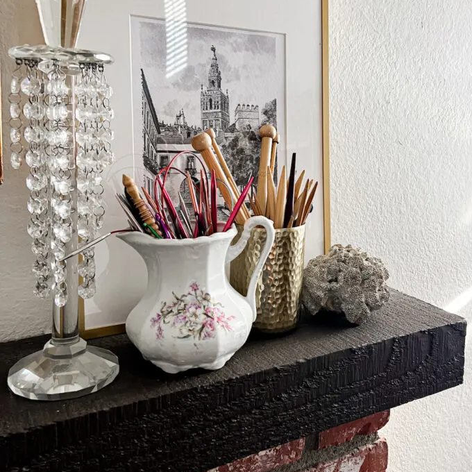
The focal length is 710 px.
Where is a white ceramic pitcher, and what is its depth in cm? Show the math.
Position in the image: (194, 298)
Endpoints: (164, 370), (253, 216)
Apparent size = √((253 - 164)² + (370 - 216)²) = 178 px
True size ≈ 14.6 cm
Depth = focal length × true size / apparent size = 710 × 14.6 / 178 = 58.2 cm
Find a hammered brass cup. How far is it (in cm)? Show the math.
Position in the image: (273, 277)
Endpoints: (273, 332), (275, 230)
Apparent size = √((275 - 273)² + (332 - 230)²) = 102 px
True size ≈ 9.6 cm
Depth = focal length × true size / apparent size = 710 × 9.6 / 102 = 66.8 cm
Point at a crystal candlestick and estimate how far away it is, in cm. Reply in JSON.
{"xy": [61, 171], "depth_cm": 55.4}
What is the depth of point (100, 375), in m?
0.570
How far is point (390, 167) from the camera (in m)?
0.881
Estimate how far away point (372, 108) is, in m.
0.855
